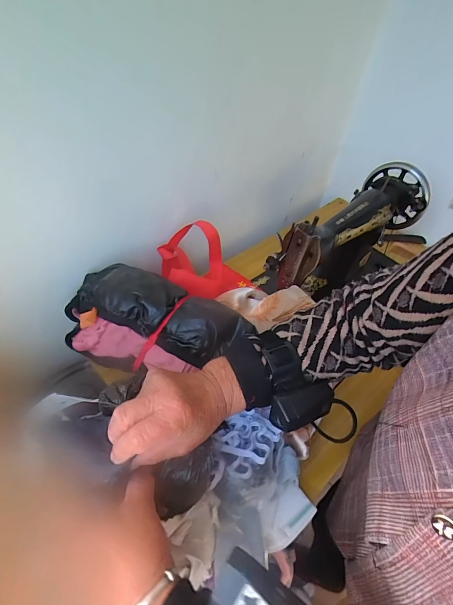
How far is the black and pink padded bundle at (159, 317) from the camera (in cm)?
47.9
